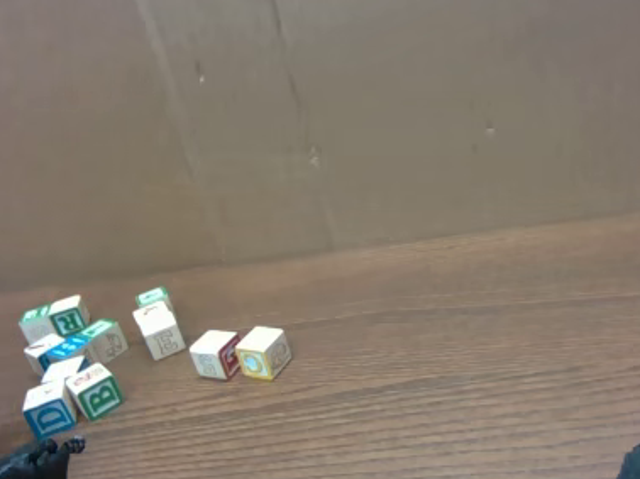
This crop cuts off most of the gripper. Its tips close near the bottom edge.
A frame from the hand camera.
Distance from the fingertips to the blue-lettered cube @ 48,403: forty-two centimetres.
